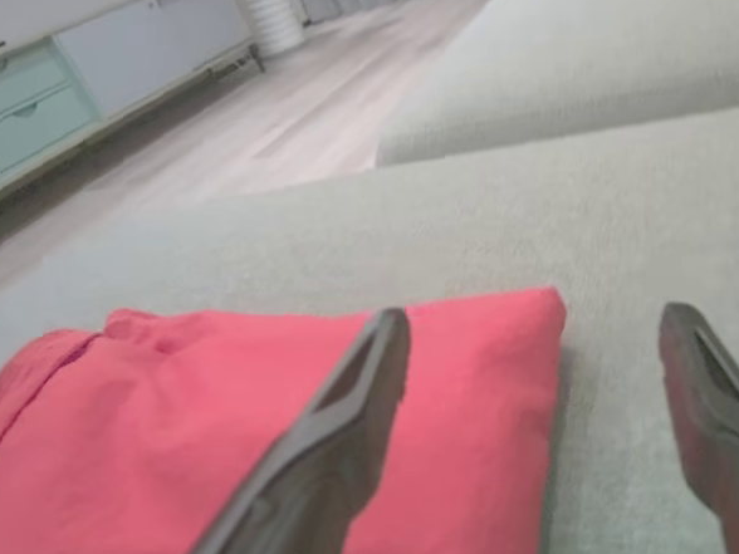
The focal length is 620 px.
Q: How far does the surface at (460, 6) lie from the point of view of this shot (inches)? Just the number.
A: 122.6
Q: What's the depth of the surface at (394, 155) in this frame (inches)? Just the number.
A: 26.8
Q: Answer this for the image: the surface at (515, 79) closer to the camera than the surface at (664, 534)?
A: No.
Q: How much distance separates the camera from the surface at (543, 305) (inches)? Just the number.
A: 7.8
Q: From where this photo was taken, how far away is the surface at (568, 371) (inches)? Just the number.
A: 8.0
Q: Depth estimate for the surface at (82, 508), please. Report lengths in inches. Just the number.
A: 7.8
